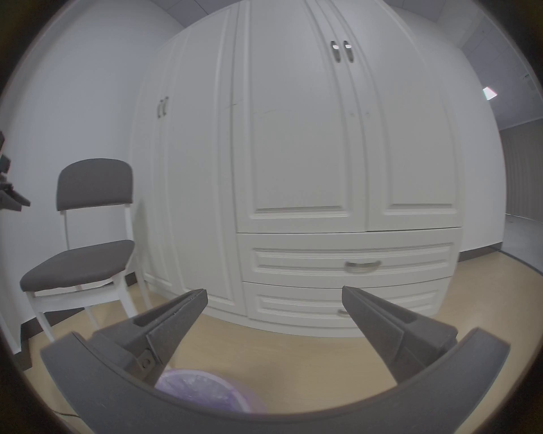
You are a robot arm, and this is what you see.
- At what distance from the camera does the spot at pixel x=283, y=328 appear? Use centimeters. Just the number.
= 50.4
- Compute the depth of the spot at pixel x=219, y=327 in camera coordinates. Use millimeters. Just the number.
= 547
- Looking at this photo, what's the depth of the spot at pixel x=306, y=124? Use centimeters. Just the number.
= 37.4
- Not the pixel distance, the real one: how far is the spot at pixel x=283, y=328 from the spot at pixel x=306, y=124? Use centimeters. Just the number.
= 73.2
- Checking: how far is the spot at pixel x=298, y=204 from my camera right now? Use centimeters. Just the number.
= 41.5
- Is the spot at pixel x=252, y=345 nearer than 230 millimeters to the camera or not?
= nope
